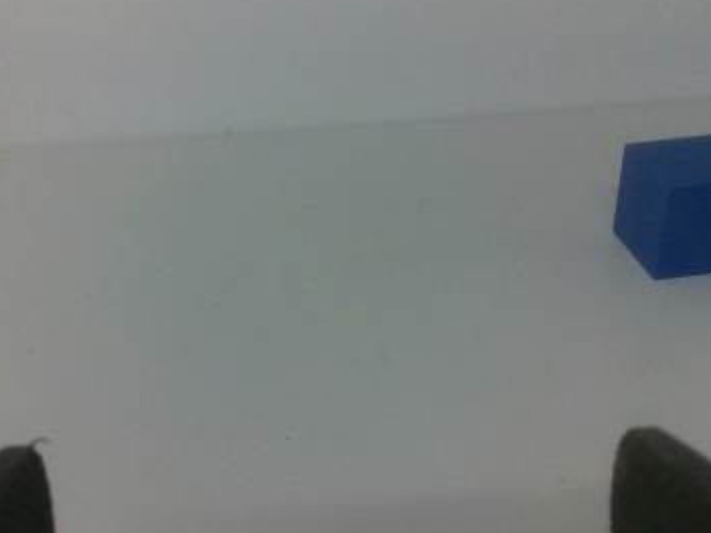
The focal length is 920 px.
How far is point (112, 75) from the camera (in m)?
0.587
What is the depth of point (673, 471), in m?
0.101
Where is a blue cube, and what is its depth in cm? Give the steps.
Location: (693, 205)
Opposite edges: (687, 136), (700, 274)
Size in pixels = sqrt((700 - 687)**2 + (274 - 136)**2) = 139 px
True size ~ 6.7 cm
Depth = focal length * true size / size in pixels = 920 * 6.7 / 139 = 44.3 cm
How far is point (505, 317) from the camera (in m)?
0.420
